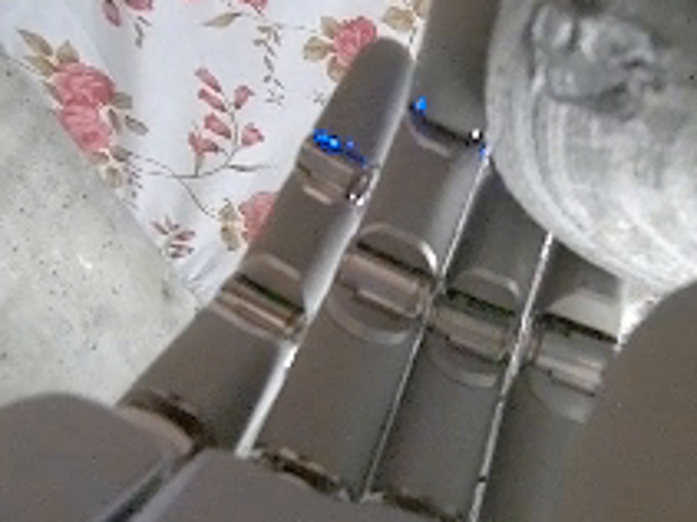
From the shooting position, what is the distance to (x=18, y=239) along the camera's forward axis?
83.8 centimetres

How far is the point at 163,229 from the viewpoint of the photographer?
2.651ft

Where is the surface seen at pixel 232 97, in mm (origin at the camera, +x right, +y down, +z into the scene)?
(-96, -130, 680)

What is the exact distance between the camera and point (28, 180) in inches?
34.00

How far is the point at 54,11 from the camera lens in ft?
2.182

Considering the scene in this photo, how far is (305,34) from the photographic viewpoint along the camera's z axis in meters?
0.622

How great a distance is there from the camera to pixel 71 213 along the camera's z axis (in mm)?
920

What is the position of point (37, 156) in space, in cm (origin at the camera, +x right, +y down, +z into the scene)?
(-33.6, -10.2, 88.2)

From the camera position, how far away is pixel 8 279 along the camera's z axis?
813mm

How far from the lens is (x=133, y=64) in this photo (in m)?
0.681

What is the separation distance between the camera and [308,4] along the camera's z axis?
0.605m

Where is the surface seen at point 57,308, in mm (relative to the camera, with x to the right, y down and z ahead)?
(-319, 54, 873)
